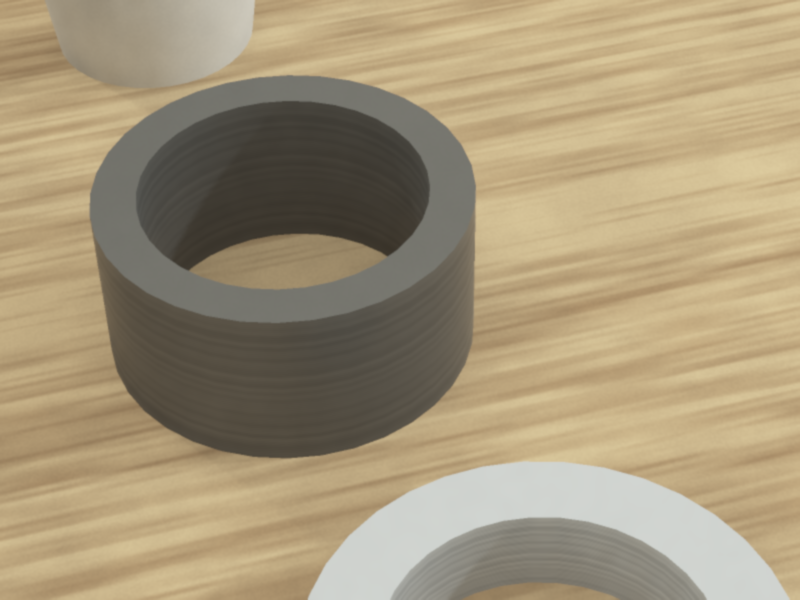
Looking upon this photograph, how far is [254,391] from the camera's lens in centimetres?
46.8

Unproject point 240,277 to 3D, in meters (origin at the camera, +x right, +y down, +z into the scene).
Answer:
(-0.045, -0.006, 0.535)

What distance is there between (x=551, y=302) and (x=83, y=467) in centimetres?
13.7

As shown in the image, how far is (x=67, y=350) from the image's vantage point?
514 millimetres

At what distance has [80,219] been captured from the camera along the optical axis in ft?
1.820

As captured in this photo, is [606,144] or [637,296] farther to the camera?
[606,144]

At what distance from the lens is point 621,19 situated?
2.052ft

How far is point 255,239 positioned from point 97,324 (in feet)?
0.179

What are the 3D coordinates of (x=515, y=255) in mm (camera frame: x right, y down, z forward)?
(33, -13, 540)

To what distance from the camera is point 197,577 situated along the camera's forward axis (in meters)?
0.456

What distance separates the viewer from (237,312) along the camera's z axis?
454 mm

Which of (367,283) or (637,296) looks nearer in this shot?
(367,283)

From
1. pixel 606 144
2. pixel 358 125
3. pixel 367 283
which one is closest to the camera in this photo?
pixel 367 283

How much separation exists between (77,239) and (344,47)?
0.395ft

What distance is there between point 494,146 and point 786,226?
92 millimetres

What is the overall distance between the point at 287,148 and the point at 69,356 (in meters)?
0.083

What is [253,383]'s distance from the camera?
1.530ft

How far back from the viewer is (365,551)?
1.413 ft

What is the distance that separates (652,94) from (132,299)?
20.4cm

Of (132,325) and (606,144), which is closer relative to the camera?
(132,325)

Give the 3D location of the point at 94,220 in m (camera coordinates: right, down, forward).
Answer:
(-0.078, -0.020, 0.480)

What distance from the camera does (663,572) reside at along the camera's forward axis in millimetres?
433

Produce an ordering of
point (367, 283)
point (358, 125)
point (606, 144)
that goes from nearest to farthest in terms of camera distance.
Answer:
1. point (367, 283)
2. point (358, 125)
3. point (606, 144)
